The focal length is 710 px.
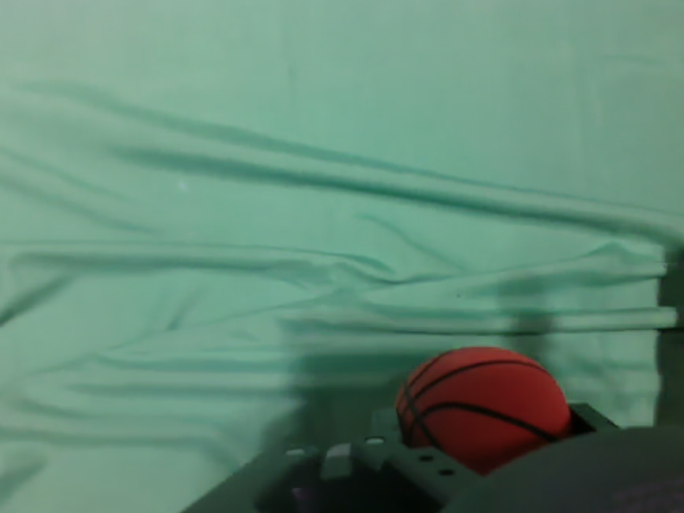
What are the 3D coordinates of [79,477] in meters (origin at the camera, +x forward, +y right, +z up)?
(0.379, -0.139, -0.117)

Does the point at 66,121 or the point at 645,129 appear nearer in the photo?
the point at 66,121

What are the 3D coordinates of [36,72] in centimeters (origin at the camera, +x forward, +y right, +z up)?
(38.4, -16.2, 9.8)

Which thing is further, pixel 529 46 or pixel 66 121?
pixel 529 46

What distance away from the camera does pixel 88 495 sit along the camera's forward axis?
0.380 m

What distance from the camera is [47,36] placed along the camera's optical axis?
386 millimetres

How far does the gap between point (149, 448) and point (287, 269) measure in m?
0.121

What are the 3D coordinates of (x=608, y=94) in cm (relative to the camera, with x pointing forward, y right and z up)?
(42.7, 16.2, 9.8)

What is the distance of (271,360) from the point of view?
1.293 feet

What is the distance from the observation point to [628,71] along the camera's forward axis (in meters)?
0.429

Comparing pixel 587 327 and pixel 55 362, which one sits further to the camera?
pixel 587 327

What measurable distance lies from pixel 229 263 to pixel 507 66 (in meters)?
0.201

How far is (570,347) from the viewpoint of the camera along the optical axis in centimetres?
41.9

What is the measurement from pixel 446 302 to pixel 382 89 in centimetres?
12.9

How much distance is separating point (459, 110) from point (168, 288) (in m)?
0.195

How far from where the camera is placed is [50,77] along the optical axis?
0.385 m

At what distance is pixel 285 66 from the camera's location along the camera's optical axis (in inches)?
15.84

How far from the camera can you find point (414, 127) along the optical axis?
16.17 inches

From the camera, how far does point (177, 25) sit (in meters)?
0.395

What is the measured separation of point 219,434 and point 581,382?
0.213m

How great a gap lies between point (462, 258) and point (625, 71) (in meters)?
0.155
